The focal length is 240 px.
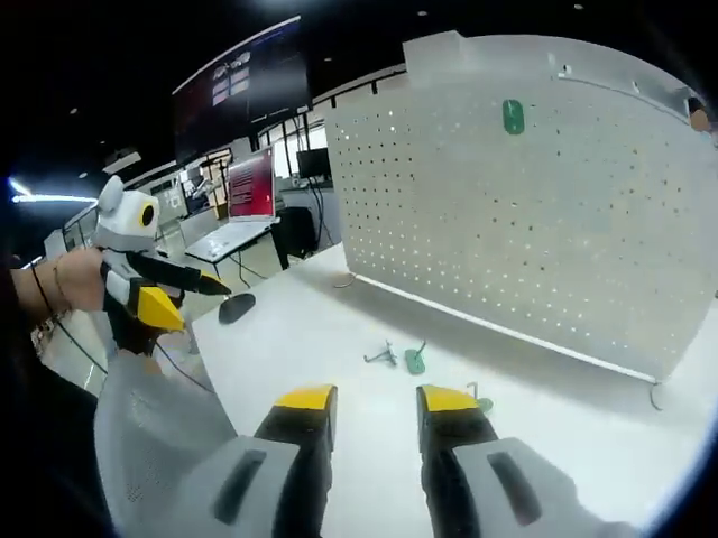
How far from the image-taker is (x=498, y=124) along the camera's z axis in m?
0.211

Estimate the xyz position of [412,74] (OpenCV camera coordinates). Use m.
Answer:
(0.465, -2.403, 2.053)

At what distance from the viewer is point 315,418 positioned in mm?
73

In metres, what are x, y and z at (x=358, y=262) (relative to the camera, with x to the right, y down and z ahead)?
(-0.032, -0.027, 0.515)

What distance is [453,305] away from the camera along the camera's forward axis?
0.386m

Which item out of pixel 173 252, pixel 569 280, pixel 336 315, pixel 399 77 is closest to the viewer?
pixel 569 280

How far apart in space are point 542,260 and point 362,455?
317 mm

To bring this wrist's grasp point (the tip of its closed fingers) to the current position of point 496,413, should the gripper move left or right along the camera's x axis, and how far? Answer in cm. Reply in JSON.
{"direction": "right", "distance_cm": 13.6}

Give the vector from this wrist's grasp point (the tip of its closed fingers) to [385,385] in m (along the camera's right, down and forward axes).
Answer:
(0.005, 0.089, 0.161)

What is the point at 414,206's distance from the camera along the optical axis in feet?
1.169

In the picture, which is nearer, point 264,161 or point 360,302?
point 360,302

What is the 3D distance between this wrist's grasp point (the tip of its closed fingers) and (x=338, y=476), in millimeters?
173

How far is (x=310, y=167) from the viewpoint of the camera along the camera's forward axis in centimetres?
255.4

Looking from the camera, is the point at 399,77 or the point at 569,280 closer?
the point at 569,280

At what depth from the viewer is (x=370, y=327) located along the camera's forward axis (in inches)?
15.51

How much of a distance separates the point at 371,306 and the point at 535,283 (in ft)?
0.944

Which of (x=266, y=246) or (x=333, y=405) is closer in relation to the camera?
(x=333, y=405)

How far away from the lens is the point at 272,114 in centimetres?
50.1

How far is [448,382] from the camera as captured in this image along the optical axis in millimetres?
277

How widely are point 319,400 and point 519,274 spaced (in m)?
0.299

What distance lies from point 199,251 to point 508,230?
80.8 centimetres

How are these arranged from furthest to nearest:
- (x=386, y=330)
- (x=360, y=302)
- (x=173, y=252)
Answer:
(x=173, y=252) → (x=360, y=302) → (x=386, y=330)

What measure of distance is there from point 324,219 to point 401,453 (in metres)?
2.575

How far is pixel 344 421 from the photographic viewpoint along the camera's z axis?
0.802 feet

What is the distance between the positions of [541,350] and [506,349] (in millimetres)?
61

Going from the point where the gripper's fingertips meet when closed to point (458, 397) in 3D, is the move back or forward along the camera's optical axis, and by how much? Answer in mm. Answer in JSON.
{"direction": "back", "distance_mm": 41}

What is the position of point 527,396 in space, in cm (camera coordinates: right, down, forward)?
(19.8, 15.5, 22.8)
